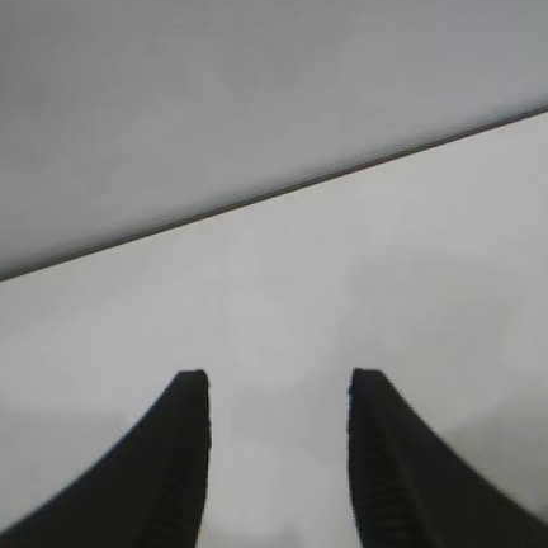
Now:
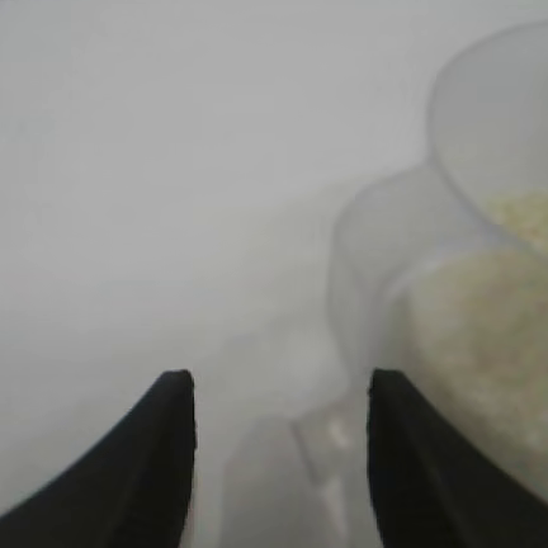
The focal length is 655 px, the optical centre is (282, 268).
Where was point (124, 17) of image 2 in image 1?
out of view
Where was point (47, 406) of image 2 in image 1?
out of view
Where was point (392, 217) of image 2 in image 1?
out of view
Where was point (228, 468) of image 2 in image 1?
out of view
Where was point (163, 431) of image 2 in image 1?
on the gripper
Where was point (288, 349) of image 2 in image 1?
out of view
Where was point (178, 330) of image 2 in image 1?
out of view
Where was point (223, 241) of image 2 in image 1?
out of view
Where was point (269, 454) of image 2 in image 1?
out of view
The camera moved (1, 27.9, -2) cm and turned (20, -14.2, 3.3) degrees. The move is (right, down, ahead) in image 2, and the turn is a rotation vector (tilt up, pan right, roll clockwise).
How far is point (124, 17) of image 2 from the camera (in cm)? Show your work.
Same point in image 1: out of view, so can't triangulate
Depth by eye ≈ 30.6 cm
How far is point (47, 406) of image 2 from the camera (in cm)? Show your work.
Same point in image 1: out of view, so can't triangulate
Depth by eye ≈ 16.7 cm
